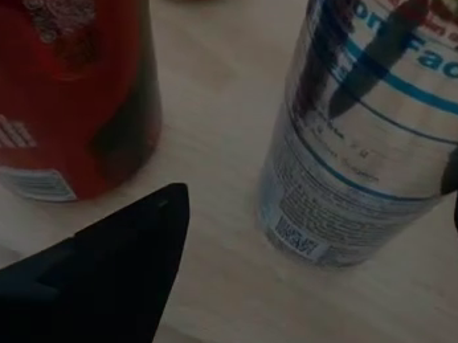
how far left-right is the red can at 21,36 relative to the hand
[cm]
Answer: left 6.2 centimetres
